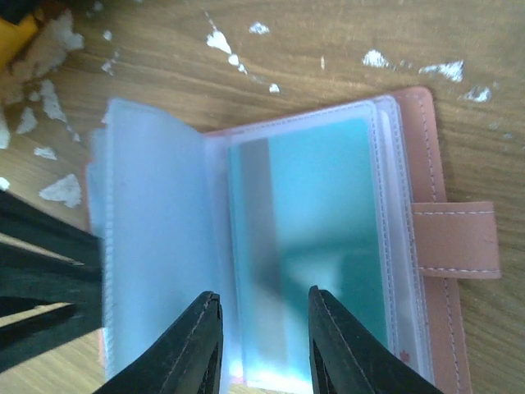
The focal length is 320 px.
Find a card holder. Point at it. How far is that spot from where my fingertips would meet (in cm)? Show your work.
Where the fingertips would meet: pixel (265, 308), depth ≈ 9.6 cm
Card holder: pixel (177, 194), depth ≈ 11.1 cm
Forward = object depth - fingertip depth = 11.1 - 9.6 = 1.5 cm
Right of the fingertips ≈ -3.0 cm
Down from the fingertips ≈ -3.4 cm
Straight-line distance = sqrt(forward^2 + right^2 + down^2) = sqrt(1.5^2 + (-3.0)^2 + (-3.4)^2) = 4.8 cm
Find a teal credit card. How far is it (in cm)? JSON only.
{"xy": [305, 231], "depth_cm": 10.8}
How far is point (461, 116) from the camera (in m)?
0.103
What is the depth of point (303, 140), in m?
0.108
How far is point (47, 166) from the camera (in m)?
0.182
